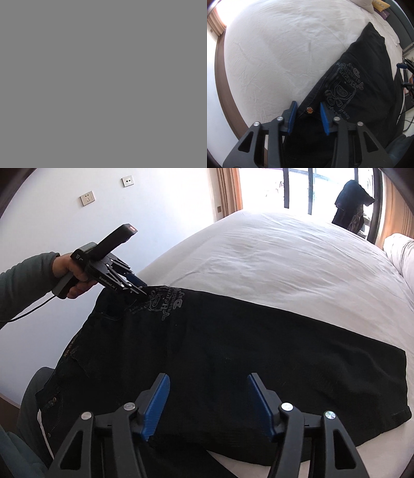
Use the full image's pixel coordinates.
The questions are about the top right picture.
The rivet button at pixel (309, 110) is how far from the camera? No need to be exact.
About 13 centimeters
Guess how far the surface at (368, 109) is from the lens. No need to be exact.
About 16 centimeters
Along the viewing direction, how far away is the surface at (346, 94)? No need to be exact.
About 15 centimeters
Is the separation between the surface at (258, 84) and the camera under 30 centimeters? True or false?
True
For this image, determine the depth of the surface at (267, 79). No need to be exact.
About 14 centimeters
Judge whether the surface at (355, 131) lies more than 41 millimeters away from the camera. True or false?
True
